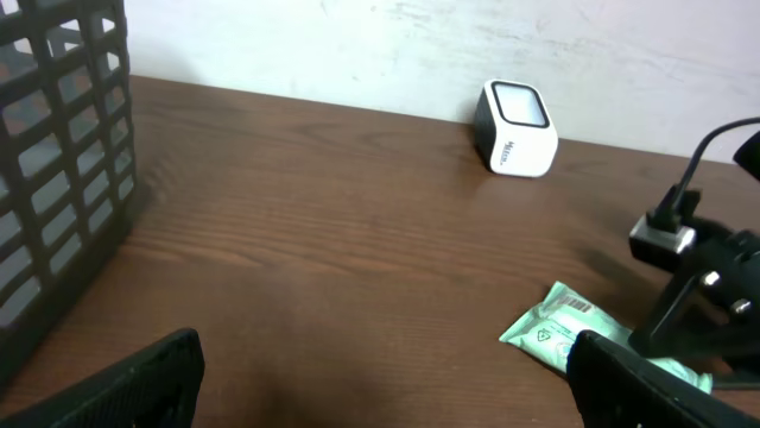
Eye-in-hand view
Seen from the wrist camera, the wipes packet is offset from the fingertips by 12 cm to the right.
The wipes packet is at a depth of 30 cm.
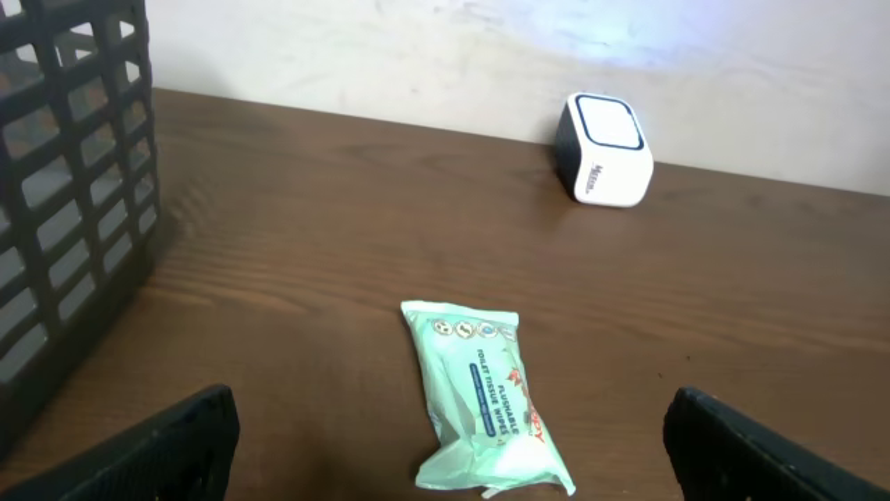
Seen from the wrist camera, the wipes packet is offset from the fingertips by 3 cm to the right.
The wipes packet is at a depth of 23 cm.
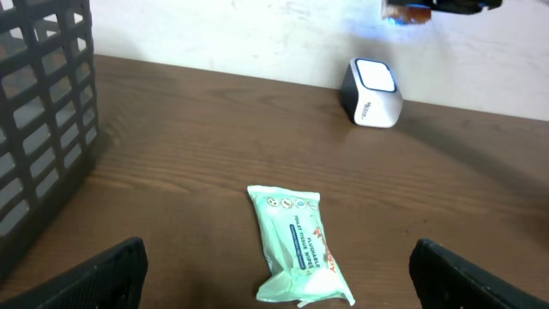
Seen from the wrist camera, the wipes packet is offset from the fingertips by 3 cm to the right.
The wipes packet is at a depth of 23 cm.
